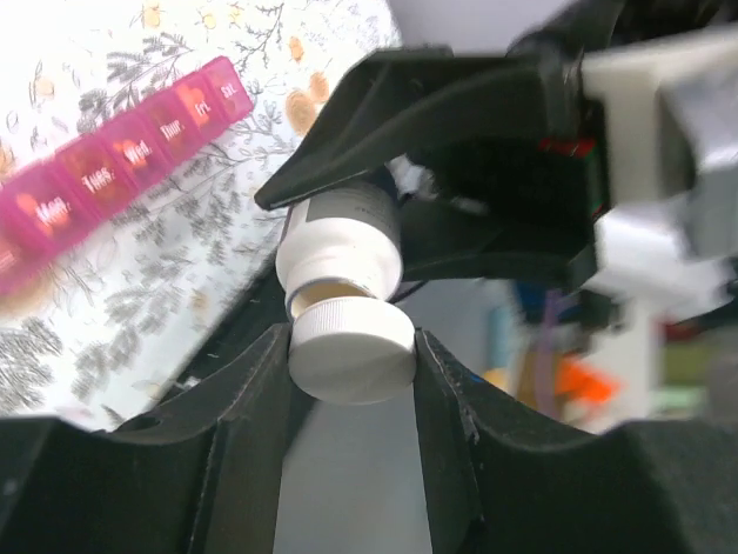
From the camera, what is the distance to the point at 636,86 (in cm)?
14.4

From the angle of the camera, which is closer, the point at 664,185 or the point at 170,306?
the point at 664,185

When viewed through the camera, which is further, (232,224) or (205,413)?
(232,224)

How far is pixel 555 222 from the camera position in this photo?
19.1 cm

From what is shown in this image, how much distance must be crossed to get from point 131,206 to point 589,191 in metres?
0.24

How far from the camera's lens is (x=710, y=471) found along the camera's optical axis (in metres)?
0.03

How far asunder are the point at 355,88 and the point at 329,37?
27.6 centimetres

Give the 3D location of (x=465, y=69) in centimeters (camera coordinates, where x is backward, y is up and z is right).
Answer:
(-16.2, 7.2, 3.4)

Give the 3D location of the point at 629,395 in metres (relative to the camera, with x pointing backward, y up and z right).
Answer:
(-2.274, -0.585, 1.282)

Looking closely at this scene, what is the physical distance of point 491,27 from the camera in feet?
1.80

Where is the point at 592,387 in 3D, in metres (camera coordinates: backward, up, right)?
(-2.101, -0.503, 1.018)

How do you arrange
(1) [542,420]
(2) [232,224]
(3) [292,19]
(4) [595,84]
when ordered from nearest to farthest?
(1) [542,420], (4) [595,84], (2) [232,224], (3) [292,19]

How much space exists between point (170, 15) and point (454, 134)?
239 mm

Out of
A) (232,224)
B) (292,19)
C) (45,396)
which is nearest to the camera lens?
(45,396)

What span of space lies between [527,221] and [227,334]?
0.736 feet

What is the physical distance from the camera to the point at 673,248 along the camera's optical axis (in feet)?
1.25

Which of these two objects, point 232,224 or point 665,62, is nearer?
point 665,62

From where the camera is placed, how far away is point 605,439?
4.1 cm

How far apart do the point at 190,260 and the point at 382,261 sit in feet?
0.59

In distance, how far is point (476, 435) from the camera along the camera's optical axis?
7.2cm

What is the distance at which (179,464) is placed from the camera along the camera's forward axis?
55mm

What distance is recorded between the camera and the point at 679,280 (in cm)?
37.3
